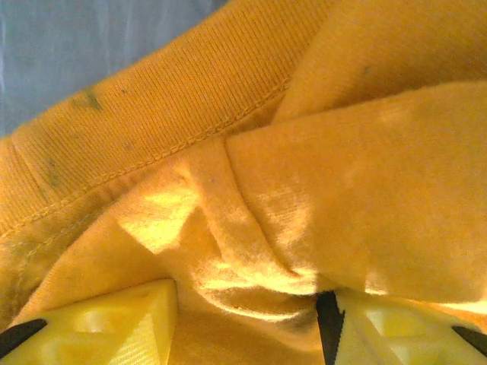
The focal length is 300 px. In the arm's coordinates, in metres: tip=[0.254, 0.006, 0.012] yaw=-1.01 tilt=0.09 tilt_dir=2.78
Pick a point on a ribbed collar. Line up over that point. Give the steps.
Ribbed collar: pixel (152, 114)
Spot straight below the gripper: (243, 293)
Error right in the image ≈ -0.020 m
Error up in the image ≈ 0.056 m
Image right, in the arm's axes = (cos(yaw), sin(yaw)) = (cos(-1.01), sin(-1.01)) = (0.532, -0.847)
Image up, in the arm's axes = (-sin(yaw), cos(yaw)) = (0.847, 0.532)
Move = error right · image right + error up · image up = -0.020 · (0.532, -0.847) + 0.056 · (0.847, 0.532) = (0.037, 0.047) m
New position = tip + move = (0.254, 0.006) + (0.037, 0.047) = (0.291, 0.053) m
Length of the move = √(0.037² + 0.047²) = 0.060 m
Lined up already (within 0.02 m)? 0.060 ≥ 0.02, so no
